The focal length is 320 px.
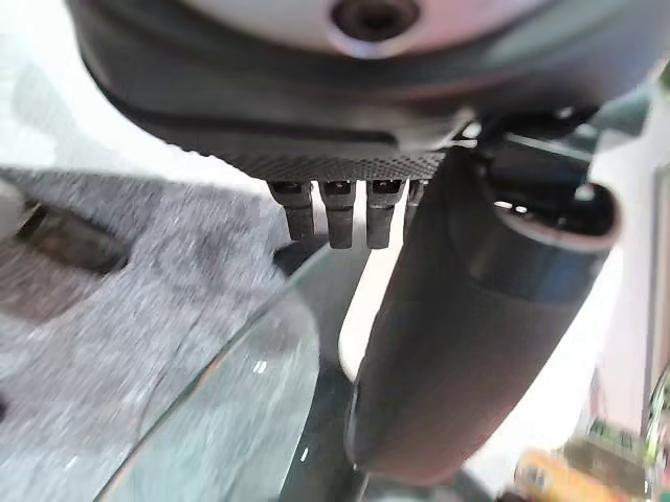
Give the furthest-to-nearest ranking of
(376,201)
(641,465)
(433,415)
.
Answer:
(641,465)
(376,201)
(433,415)

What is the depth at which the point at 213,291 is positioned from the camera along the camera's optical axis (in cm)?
56.4

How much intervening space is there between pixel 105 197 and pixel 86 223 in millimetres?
48

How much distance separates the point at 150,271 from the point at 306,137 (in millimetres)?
546

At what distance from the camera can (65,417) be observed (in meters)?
0.476

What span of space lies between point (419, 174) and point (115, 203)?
1.785 feet

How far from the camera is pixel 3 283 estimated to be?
16.49 inches

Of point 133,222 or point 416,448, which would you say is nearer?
point 416,448

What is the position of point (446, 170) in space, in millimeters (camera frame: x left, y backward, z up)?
(-19, -61, 18)

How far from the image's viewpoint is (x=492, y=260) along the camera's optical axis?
2.19 inches

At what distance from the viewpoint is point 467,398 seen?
0.078 m

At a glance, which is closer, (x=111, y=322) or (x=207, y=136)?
(x=207, y=136)

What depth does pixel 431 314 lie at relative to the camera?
0.069m

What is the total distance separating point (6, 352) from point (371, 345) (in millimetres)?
596

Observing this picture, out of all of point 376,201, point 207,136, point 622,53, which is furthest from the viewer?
point 376,201

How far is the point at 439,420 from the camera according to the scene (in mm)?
86

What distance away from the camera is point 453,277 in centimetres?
6.1

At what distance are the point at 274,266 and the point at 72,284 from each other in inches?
11.98

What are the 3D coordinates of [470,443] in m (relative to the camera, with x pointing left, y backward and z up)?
(-0.035, -0.091, -0.052)

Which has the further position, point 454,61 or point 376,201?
point 376,201

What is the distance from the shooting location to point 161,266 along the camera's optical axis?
1.687 ft

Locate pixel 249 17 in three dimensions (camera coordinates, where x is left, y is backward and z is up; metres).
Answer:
(0.014, -0.044, 0.034)

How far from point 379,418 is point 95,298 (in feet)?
1.802
